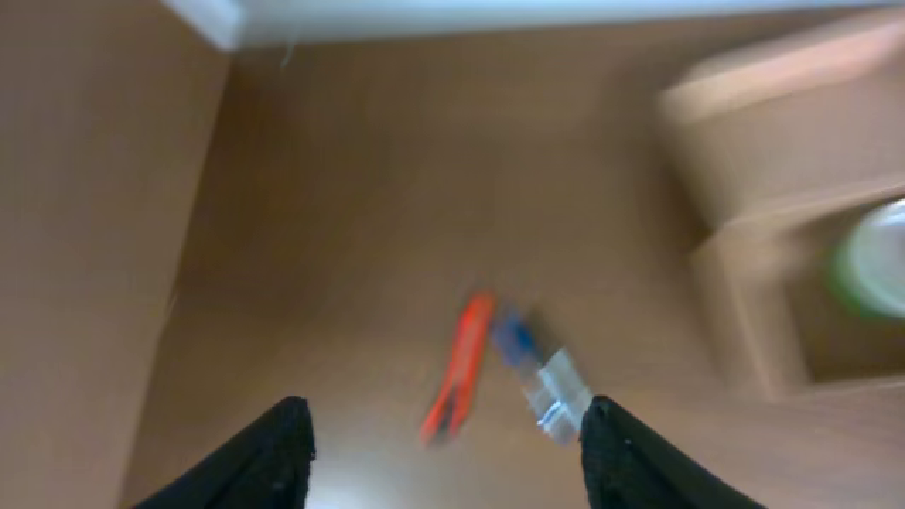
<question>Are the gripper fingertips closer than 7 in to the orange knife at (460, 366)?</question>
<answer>no</answer>
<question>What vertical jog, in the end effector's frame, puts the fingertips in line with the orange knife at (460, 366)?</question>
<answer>9.6 in down</answer>
